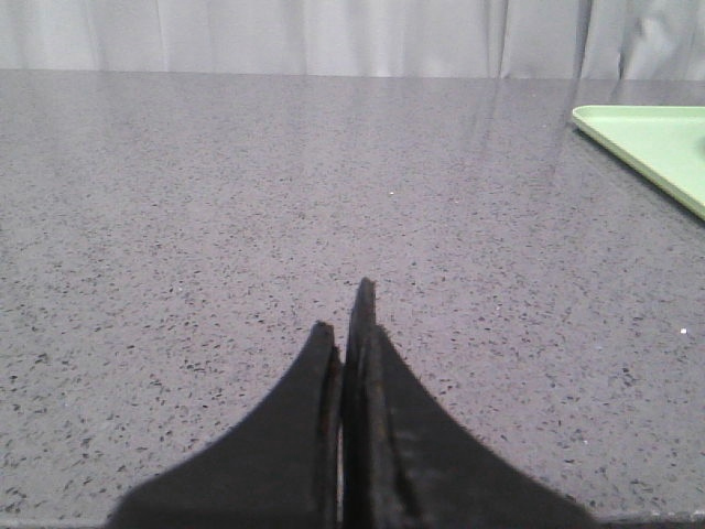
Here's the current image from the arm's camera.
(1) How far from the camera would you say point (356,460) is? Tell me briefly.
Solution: I'd say 93 mm.
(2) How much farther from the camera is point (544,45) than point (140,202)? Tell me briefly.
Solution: 368 mm more distance.
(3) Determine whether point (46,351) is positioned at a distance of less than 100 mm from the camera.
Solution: nope
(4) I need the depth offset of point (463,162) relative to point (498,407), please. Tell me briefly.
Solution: Point (463,162) sits 234 mm further back.
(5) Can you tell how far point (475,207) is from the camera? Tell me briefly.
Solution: Somewhere near 356 mm.
